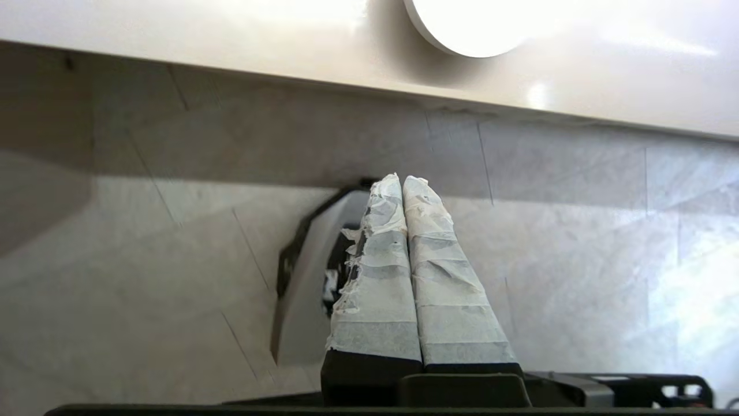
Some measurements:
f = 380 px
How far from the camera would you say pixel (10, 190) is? 731mm
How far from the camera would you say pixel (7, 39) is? 261mm
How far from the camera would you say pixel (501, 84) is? 358mm
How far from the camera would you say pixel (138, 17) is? 271mm
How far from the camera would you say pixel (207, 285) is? 1274mm
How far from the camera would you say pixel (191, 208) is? 1193mm
